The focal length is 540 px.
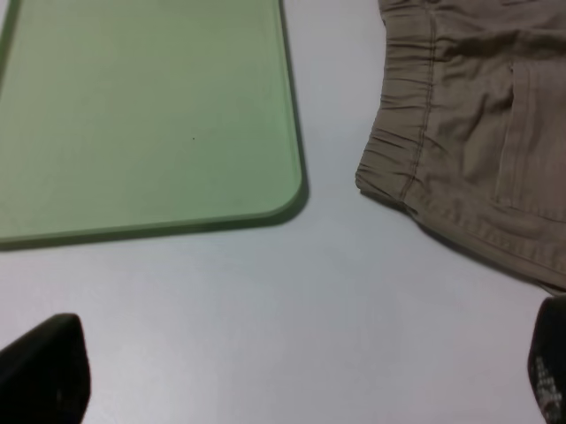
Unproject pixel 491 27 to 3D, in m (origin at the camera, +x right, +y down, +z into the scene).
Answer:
(0.181, -0.157, 0.469)

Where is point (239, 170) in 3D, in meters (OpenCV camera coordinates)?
(-0.034, -0.030, 0.424)

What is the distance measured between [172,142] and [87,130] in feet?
0.240

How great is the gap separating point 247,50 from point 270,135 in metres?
0.103

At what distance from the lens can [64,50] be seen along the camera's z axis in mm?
502

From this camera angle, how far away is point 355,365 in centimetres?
34.4

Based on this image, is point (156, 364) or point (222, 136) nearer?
point (156, 364)

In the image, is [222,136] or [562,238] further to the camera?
[222,136]

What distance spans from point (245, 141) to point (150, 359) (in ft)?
0.607

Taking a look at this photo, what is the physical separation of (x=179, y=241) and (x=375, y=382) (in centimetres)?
16.8

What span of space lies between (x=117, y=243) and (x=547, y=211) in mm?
313

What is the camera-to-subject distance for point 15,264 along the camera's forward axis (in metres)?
0.390

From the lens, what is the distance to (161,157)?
0.434 metres

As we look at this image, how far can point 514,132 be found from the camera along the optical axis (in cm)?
40.3

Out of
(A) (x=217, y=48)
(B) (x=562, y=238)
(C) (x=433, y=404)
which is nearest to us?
(C) (x=433, y=404)

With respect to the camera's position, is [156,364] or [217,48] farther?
[217,48]

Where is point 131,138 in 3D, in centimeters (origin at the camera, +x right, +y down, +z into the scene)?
(-12.4, -5.8, 44.5)

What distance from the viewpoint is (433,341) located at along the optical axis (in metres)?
0.351

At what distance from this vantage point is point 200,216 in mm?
403

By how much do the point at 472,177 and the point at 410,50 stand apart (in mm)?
124

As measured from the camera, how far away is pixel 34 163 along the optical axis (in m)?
0.435

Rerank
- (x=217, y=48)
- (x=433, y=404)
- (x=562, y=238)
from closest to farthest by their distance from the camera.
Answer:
(x=433, y=404), (x=562, y=238), (x=217, y=48)

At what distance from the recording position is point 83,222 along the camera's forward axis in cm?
40.4
